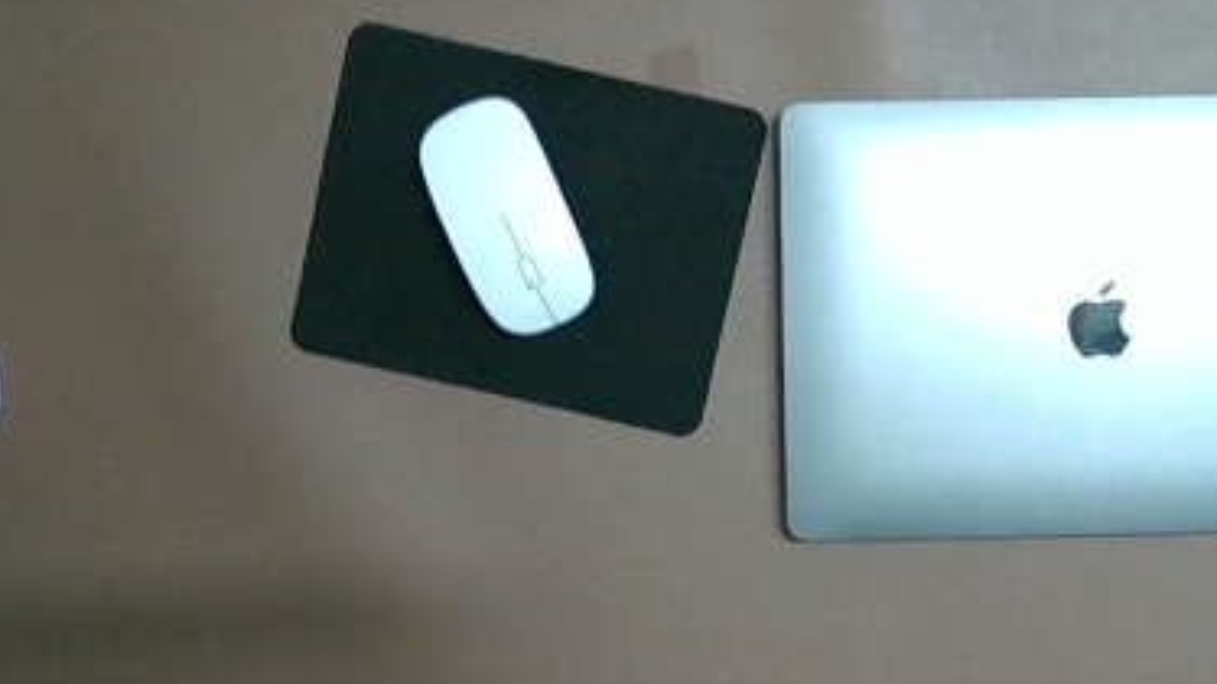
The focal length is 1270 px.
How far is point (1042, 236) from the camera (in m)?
0.606
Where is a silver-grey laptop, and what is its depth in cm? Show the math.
Pixel: (1078, 314)
Edges: (1092, 98), (1099, 532)
Apparent span = √((1099 − 1092)² + (532 − 98)²) = 434 px
Real span ≈ 20.9 cm
Depth = focal length × real span ÷ apparent span = 1270 × 20.9 ÷ 434 = 61.2 cm
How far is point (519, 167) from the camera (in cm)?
59.4
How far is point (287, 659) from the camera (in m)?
0.638
